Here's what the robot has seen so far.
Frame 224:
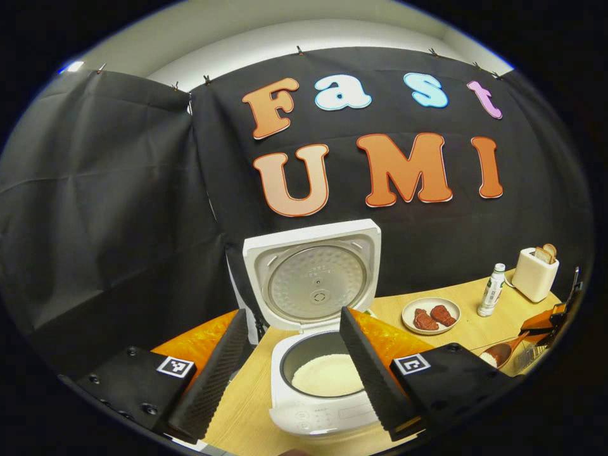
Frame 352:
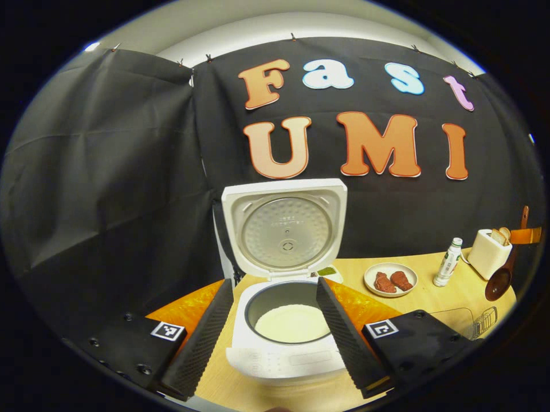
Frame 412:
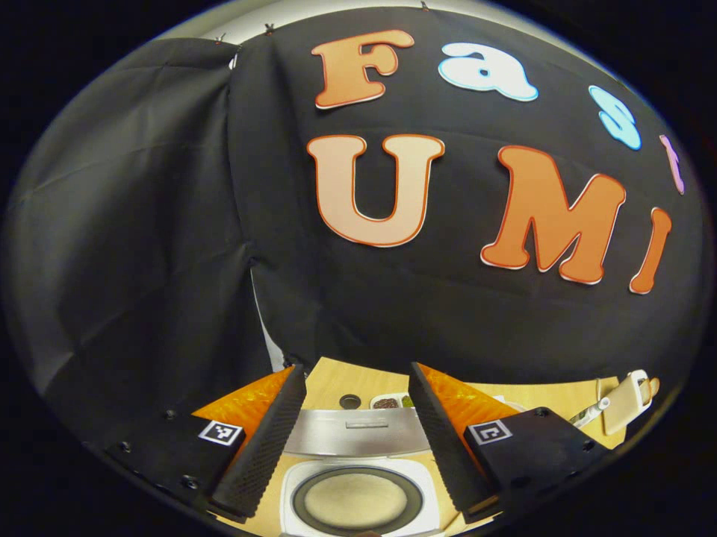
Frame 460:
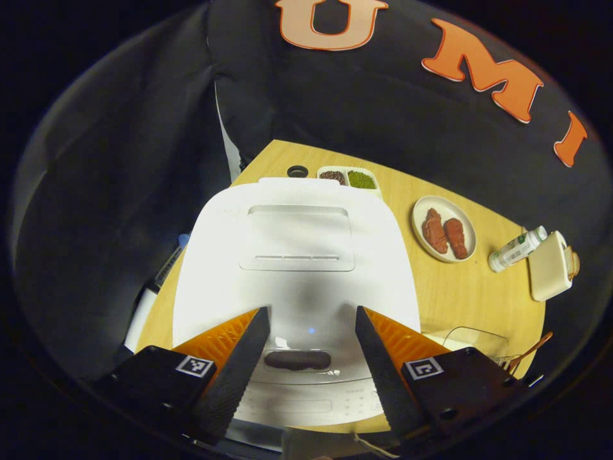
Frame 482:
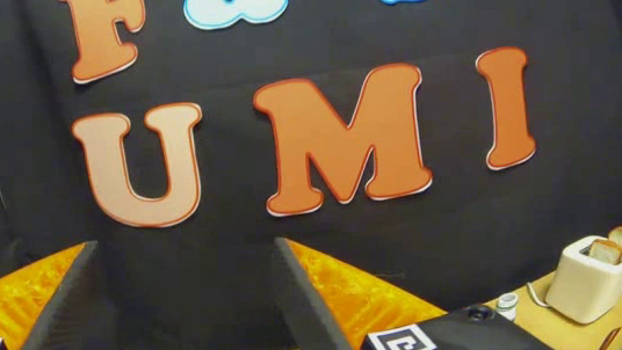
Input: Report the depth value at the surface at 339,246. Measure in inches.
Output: 31.5 in.
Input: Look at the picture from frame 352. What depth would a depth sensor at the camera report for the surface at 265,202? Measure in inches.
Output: Looks like 13.3 in.
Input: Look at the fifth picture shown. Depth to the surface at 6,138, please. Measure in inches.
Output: That's 29.9 in.
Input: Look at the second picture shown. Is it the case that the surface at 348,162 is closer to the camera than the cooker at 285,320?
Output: no
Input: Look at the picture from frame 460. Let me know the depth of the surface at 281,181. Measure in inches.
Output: About 9.8 in from the camera.
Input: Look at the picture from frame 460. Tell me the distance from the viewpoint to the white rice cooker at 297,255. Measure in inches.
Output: It's roughly 7.5 in from the lens.
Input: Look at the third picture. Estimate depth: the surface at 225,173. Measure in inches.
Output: Approximately 24.9 in.
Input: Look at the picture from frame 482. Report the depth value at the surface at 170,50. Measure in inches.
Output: About 29.4 in from the camera.
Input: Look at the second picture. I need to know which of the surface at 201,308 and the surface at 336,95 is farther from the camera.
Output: It's the surface at 336,95.
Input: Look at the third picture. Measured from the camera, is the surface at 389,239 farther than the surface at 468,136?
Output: yes
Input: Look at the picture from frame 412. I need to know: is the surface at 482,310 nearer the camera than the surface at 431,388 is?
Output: no
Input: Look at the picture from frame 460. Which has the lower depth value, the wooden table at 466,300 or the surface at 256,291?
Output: The surface at 256,291 is nearer the lens.
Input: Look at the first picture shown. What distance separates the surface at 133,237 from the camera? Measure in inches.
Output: Around 19.4 in.
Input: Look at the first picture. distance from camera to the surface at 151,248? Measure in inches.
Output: Close to 22.4 in.
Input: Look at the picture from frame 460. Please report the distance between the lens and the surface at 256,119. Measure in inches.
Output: Looks like 28.4 in.
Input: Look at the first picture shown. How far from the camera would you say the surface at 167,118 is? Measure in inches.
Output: 27.2 in.
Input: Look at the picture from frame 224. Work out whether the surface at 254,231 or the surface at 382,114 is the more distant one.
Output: Looks like the surface at 254,231.
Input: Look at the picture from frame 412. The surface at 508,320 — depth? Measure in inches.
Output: Its depth is about 19.8 in.
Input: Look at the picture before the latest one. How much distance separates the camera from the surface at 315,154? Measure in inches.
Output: Somewhere near 23.8 in.
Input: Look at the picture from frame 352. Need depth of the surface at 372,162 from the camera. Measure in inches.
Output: Roughly 25.5 in.
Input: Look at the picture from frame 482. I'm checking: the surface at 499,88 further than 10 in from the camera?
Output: yes
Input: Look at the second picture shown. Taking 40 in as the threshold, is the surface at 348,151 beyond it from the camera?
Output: no
